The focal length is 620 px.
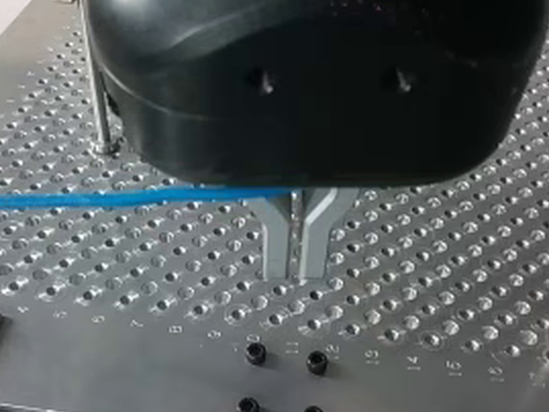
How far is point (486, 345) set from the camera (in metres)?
0.322

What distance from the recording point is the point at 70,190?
1.276 ft

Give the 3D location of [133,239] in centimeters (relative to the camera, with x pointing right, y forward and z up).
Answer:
(-8.2, 35.9, -2.0)

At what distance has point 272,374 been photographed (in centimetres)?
29.8

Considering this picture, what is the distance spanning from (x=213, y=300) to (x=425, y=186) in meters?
0.169

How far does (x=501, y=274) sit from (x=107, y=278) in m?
0.222

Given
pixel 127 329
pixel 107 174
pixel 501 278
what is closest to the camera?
pixel 127 329

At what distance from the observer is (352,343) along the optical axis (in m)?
0.316

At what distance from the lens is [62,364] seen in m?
0.294

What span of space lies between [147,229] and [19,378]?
114 mm

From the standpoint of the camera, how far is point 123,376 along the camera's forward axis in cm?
29.1

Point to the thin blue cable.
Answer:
(62,202)

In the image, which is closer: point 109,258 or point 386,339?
point 386,339

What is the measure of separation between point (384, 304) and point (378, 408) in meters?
0.065

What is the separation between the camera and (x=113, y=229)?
1.194ft

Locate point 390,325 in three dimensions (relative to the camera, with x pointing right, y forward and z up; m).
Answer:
(0.061, 0.326, -0.062)

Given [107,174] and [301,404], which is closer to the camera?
[301,404]

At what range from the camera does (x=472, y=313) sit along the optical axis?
337 mm
